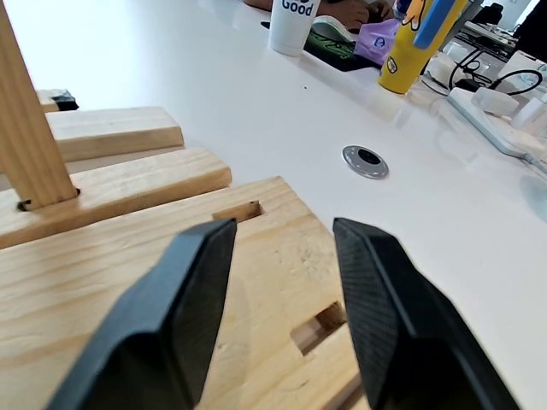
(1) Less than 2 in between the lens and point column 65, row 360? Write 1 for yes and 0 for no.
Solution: 0
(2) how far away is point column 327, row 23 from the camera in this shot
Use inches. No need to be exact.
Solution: 25 in.
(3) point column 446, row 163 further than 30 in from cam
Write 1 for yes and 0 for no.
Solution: 0
